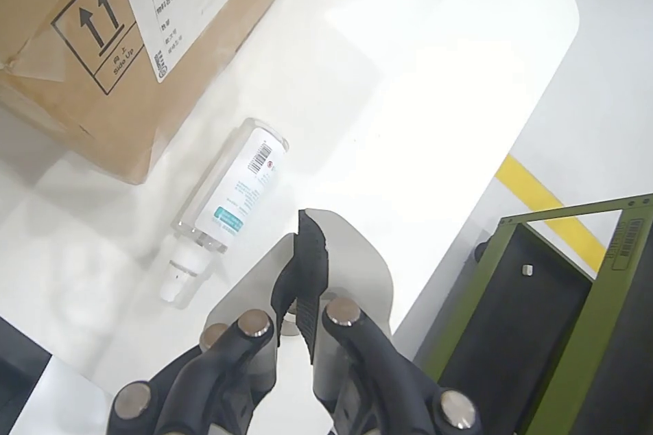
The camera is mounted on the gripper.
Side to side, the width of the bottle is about 0.04 m.
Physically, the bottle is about 0.14 m in length.
